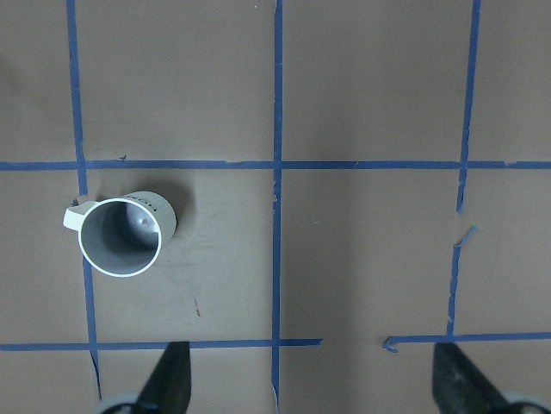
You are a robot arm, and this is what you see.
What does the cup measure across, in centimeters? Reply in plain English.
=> The cup has a width of 11.0 cm.
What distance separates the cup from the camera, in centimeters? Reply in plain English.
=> The distance from the camera to the cup comes out to 50.1 cm.
